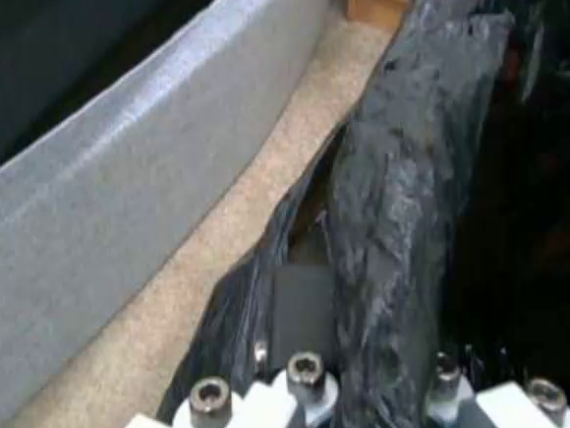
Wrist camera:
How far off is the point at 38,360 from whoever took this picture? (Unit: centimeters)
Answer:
The depth is 49.3 cm.
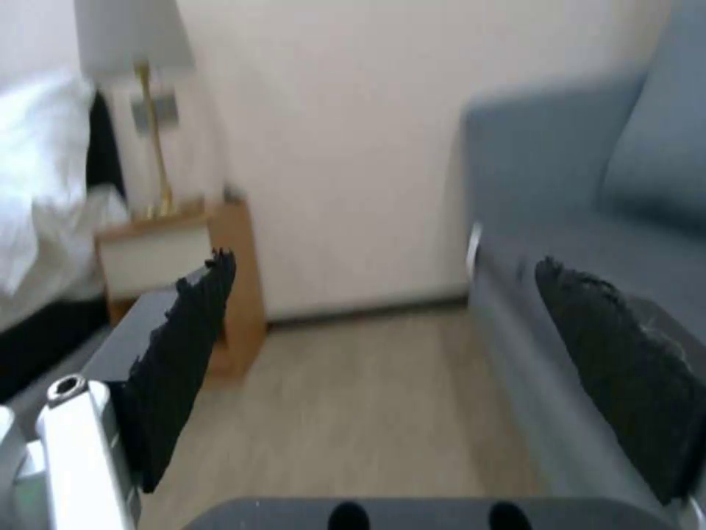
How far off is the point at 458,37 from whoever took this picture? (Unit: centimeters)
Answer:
The depth is 122.9 cm.
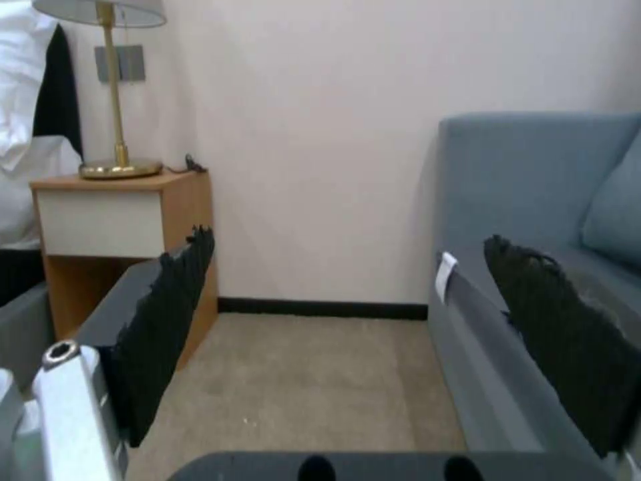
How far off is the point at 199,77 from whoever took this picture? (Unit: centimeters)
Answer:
The depth is 116.3 cm.
